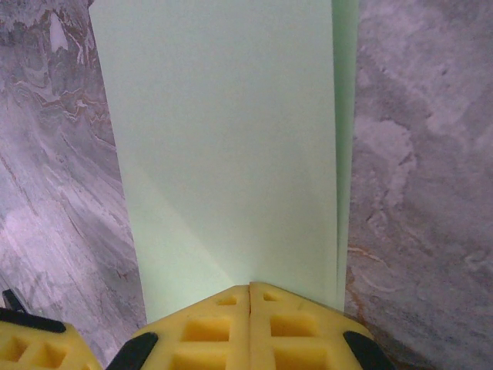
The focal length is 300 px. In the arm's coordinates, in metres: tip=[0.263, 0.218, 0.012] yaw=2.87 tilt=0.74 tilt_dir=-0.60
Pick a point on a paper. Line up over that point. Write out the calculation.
Paper: at (219, 86)
Spot straight below the gripper: (254, 296)
Error right in the picture ≈ -0.009 m
Error up in the picture ≈ 0.064 m
Picture right, in the arm's axes = (cos(yaw), sin(yaw)) = (cos(2.87), sin(2.87)) = (-0.963, 0.268)
Picture up, in the arm's axes = (-sin(yaw), cos(yaw)) = (-0.268, -0.963)
Move = error right × picture right + error up × picture up = -0.009 × (-0.963, 0.268) + 0.064 × (-0.268, -0.963) = (-0.008, -0.064) m
Goal = tip + move = (0.263, 0.218) + (-0.008, -0.064) = (0.255, 0.154) m
Length of the move = √((-0.008)² + (-0.064)²) = 0.064 m
Lined up to begin with (within 0.02 m)? 0.064 ≥ 0.02, so no
